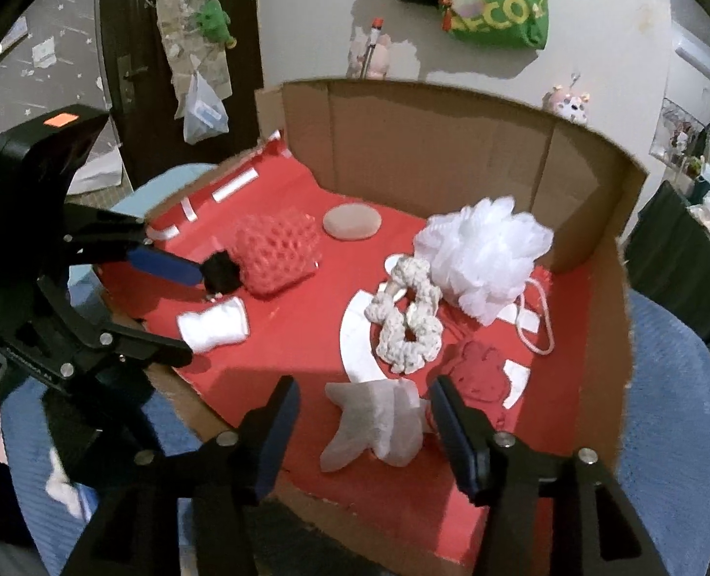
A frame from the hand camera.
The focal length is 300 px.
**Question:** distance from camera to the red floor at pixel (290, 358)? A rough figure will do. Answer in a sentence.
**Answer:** Seen from the camera, the red floor at pixel (290, 358) lies at a depth of 19 cm.

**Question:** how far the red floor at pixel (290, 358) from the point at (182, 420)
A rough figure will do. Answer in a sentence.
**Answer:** A straight line from the red floor at pixel (290, 358) to the point at (182, 420) would be 8 cm long.

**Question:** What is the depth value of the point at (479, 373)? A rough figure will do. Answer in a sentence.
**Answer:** The point at (479, 373) sits 14 cm from the camera.

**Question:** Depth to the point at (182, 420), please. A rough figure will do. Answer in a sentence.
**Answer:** Seen from the camera, the point at (182, 420) lies at a depth of 12 cm.

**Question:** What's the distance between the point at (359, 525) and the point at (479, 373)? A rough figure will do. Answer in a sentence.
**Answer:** The actual distance between the point at (359, 525) and the point at (479, 373) is close to 10 cm.

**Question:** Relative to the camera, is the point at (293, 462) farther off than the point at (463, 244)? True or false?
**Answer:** False.

